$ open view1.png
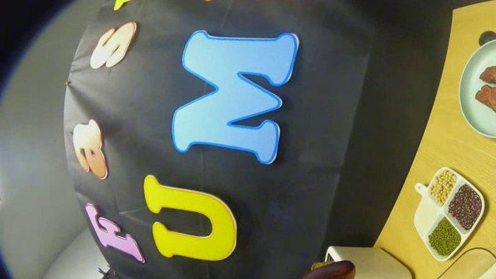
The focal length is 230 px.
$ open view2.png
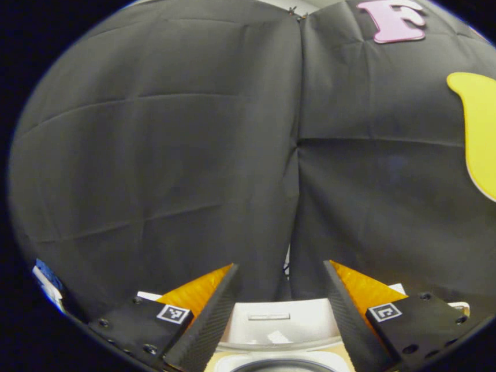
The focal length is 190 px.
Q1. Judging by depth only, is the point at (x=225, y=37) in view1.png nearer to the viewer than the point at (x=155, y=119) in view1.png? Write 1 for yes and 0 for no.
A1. 1

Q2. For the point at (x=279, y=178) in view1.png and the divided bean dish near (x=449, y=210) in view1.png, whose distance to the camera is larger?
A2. the point at (x=279, y=178) in view1.png

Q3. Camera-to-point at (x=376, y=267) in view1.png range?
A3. 32.2 cm

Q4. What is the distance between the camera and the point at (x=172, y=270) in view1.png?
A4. 70.1 cm

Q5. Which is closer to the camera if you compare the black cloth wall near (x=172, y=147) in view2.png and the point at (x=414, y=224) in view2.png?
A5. the point at (x=414, y=224) in view2.png

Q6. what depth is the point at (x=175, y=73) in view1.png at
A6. 58.9 cm

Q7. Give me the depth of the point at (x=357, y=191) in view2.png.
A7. 47.1 cm

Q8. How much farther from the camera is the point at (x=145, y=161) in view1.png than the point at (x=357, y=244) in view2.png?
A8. 18.0 cm

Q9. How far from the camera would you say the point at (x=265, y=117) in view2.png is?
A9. 58.4 cm

